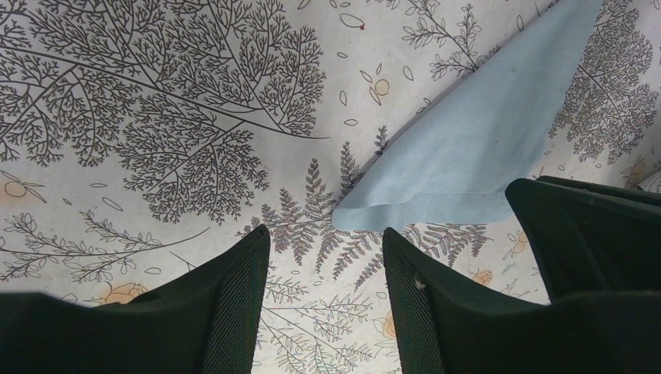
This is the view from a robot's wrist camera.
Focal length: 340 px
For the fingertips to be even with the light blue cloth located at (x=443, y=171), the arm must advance five centimetres.
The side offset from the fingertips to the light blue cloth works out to six centimetres to the right.
